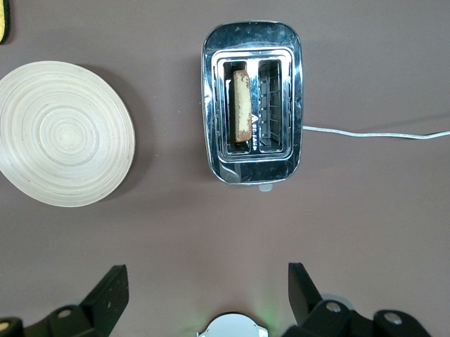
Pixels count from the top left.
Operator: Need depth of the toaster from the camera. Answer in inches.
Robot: 16.2 in.
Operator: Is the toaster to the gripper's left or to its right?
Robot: Right.
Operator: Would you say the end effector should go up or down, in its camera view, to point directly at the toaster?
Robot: Up.
